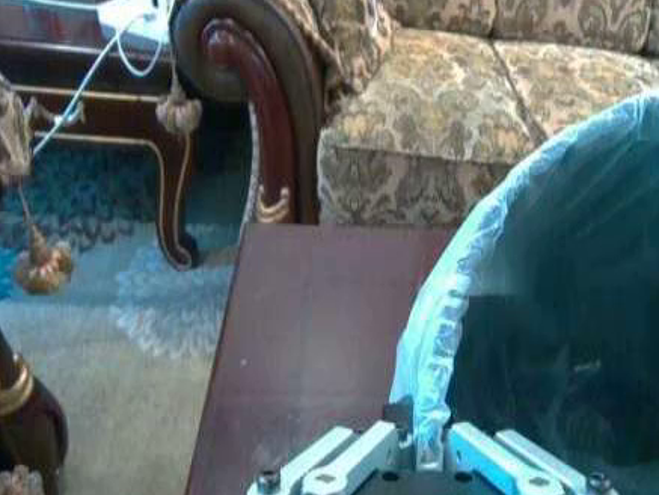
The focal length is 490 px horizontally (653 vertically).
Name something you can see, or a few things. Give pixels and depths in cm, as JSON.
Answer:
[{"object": "bin", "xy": [656, 338], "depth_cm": 28.5}]

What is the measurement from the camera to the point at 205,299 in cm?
142.5

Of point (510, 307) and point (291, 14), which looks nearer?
point (510, 307)

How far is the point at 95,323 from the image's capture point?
1.367 meters

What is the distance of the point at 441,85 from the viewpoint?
4.088 feet

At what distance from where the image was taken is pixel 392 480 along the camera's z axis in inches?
6.32

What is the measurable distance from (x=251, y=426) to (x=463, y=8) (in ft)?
4.299

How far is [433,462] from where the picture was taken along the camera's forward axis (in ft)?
0.578

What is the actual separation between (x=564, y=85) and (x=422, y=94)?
43.0cm

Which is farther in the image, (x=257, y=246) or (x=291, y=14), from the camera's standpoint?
(x=291, y=14)

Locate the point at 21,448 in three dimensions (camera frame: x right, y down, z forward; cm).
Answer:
(-52.9, 26.2, 91.4)

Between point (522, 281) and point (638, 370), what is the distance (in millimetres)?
113

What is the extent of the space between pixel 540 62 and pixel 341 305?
1071 millimetres

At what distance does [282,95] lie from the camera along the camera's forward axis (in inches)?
44.43

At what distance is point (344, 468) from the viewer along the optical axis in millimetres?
154

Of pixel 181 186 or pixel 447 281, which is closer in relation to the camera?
pixel 447 281

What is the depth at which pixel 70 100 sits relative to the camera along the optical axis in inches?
49.28

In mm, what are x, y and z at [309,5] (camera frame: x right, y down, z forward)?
(-43, -431, 1173)
